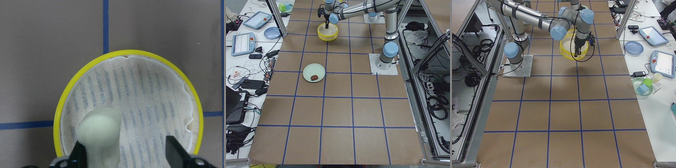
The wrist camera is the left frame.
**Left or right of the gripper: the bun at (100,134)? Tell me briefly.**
Confirmed: left.

